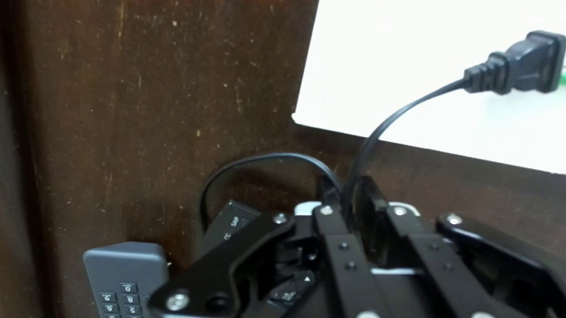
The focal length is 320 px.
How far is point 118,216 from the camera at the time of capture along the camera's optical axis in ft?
0.659

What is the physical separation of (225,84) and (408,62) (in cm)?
9.2

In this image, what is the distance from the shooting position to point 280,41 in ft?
0.517

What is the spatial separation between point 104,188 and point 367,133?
0.511ft

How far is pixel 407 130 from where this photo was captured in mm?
174

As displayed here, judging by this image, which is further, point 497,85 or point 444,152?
point 444,152

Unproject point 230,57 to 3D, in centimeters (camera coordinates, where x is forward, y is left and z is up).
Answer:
(16.1, 2.8, 5.1)

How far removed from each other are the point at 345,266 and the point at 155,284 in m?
0.143

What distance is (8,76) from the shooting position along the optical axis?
0.162 m

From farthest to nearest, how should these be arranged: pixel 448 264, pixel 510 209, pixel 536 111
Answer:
pixel 510 209 > pixel 536 111 > pixel 448 264

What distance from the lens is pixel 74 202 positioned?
0.647 ft

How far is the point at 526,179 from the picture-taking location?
0.610ft

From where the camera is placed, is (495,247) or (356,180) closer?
(495,247)

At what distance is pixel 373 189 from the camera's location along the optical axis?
0.496ft

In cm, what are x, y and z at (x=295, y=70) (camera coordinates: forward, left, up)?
(16.3, -0.5, 4.6)

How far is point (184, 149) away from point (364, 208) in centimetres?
10.3

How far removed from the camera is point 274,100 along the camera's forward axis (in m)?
0.169

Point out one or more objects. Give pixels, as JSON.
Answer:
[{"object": "black cable", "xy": [278, 156]}]
